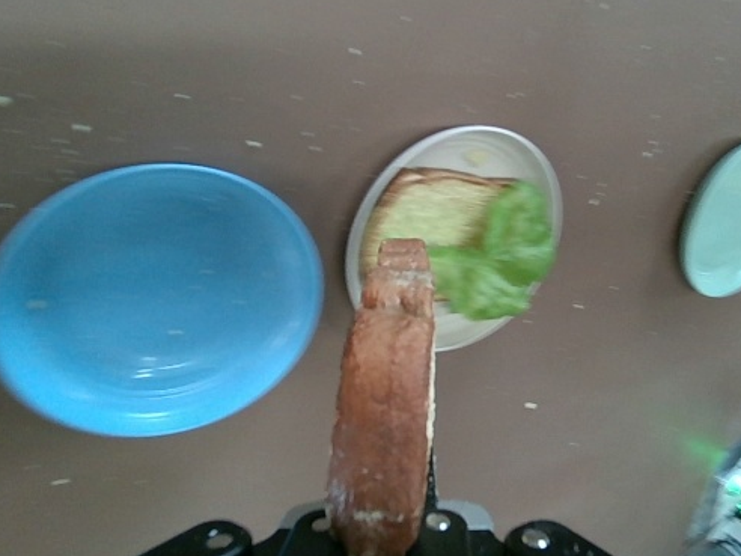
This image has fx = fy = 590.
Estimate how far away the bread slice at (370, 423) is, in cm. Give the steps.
Actual size ≈ 1.9 cm
Opposite edges: (336, 420), (432, 430)
Size in the image = sqrt((432 - 336)^2 + (430 - 420)^2) = 97 px
Depth = focal length * actual size / size in the image = 590 * 1.9 / 97 = 11.6 cm
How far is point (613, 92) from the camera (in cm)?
52.6
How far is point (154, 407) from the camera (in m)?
0.412
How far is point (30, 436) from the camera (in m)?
0.390
